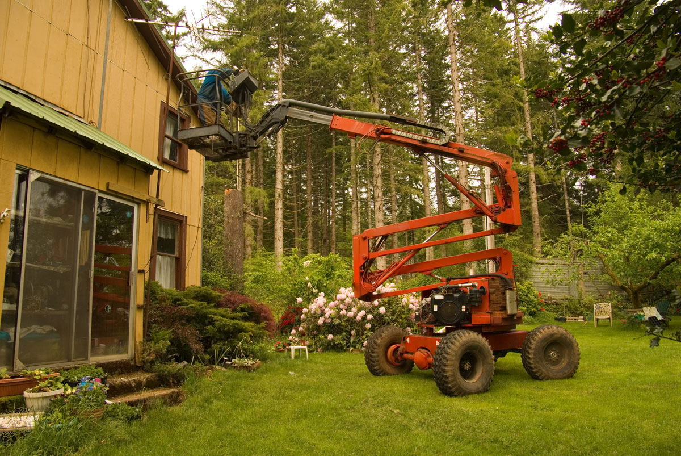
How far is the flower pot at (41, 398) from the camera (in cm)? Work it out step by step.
Edges: (23, 394), (63, 391)
True span ≈ 38.6 cm
Span in the image = √((63 − 23)² + (394 − 391)²) = 40 px
Focal length ≈ 460 px
Depth = focal length × true span ÷ span in the image = 460 × 38.6 ÷ 40 = 443.9 cm
